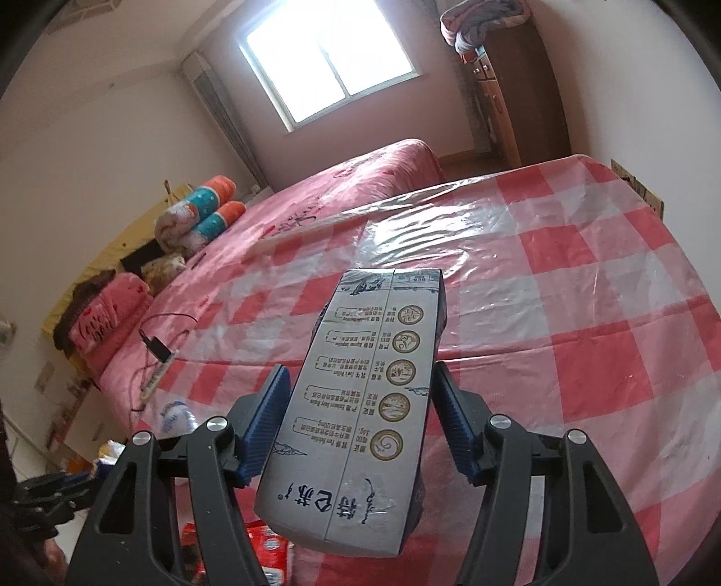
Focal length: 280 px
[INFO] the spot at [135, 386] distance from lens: 618 millimeters
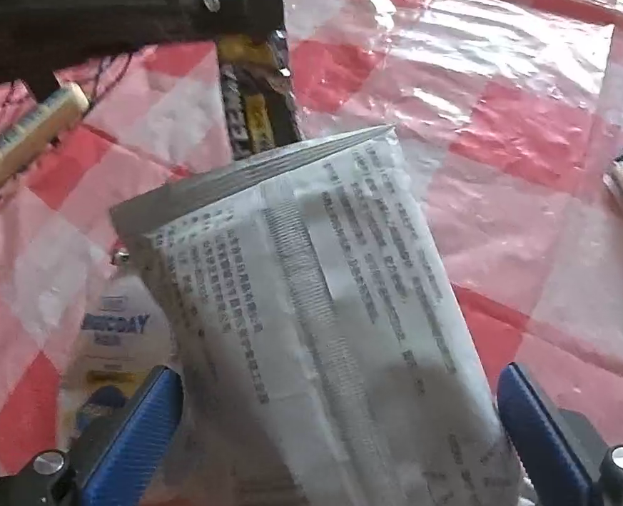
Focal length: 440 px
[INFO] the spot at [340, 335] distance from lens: 107 millimeters
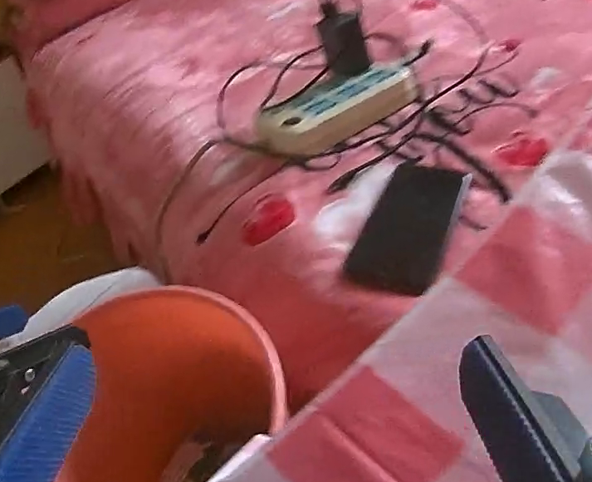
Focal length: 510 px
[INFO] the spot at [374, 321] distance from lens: 330 millimeters
